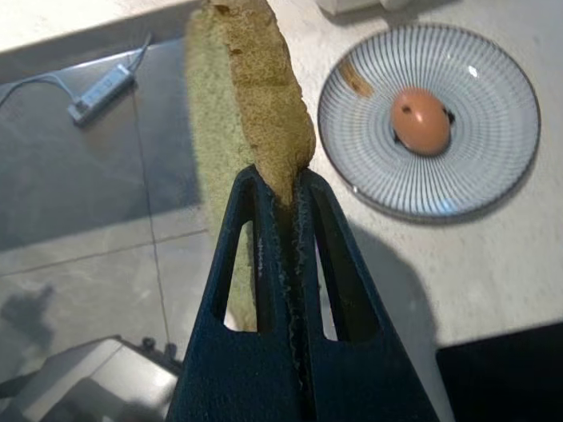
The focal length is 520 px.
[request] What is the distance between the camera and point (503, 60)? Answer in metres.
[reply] 0.461 m
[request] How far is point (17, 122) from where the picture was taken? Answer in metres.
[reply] 1.453 m
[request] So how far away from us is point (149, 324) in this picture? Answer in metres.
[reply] 1.261 m
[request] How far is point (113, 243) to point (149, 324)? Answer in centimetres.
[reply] 23.6 cm
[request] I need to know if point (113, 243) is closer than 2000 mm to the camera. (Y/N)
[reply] Y
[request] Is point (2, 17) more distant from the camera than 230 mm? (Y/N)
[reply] Y
